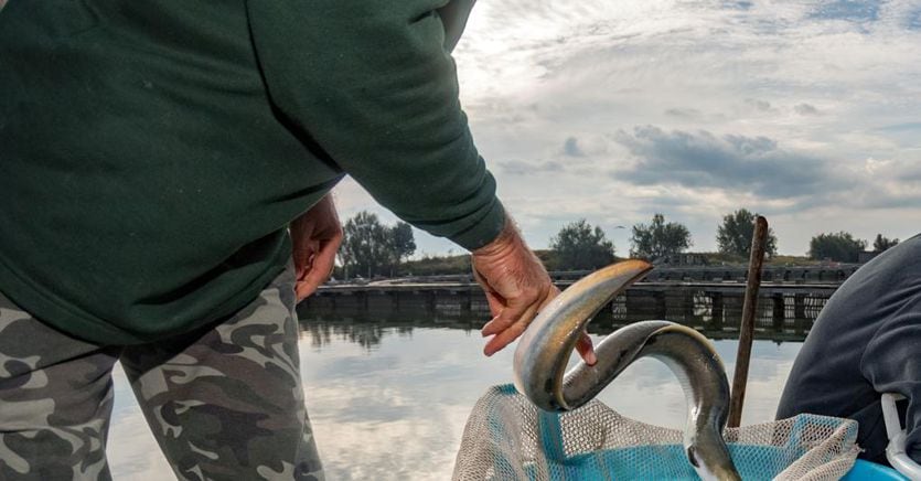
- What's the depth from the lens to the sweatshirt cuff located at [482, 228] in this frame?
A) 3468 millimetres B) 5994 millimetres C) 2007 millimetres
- C)
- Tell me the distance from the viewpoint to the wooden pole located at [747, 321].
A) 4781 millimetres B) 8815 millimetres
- A)
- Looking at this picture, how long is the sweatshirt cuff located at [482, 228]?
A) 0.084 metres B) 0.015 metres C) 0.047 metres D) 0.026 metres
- A)
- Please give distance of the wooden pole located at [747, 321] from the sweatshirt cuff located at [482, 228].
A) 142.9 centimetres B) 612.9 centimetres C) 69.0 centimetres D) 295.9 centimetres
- D)
